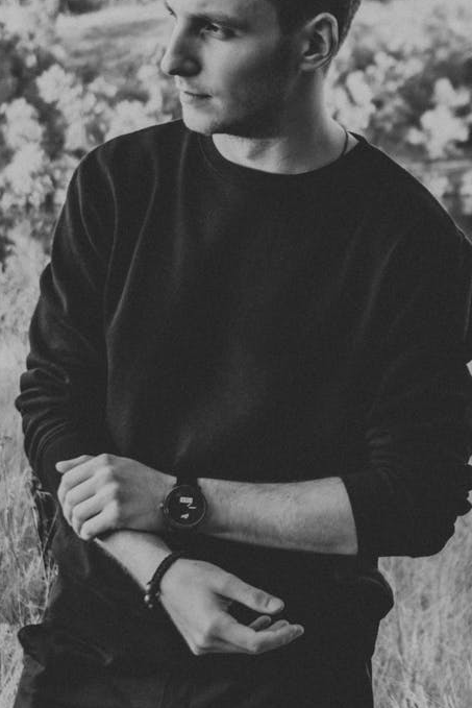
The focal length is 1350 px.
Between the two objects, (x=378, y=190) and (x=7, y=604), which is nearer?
(x=378, y=190)

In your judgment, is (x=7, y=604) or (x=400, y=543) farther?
(x=7, y=604)

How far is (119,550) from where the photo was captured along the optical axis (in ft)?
4.12

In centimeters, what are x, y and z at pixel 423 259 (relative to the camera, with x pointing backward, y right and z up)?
(-126, 18, 9)

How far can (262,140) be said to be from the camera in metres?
1.30

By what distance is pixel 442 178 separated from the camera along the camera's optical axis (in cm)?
353

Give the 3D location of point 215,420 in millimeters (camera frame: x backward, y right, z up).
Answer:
(-1259, -19, -62)

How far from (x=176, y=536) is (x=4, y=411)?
201cm

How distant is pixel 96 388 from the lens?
1354mm

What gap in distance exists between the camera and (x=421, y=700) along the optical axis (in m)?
2.25

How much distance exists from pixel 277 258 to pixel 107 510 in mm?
281

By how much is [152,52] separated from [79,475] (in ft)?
8.18

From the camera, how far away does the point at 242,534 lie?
49.0 inches

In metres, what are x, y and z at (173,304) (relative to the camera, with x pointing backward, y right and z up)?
(-1.27, -0.06, 0.05)

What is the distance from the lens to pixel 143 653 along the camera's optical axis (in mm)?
1280

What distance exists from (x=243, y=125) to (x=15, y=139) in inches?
91.3

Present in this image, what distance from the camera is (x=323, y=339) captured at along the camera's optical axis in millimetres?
1255

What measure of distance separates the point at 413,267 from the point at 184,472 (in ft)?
0.94

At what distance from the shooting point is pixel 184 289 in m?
1.27

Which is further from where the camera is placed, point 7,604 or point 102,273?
point 7,604

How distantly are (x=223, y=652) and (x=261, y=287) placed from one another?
0.34m
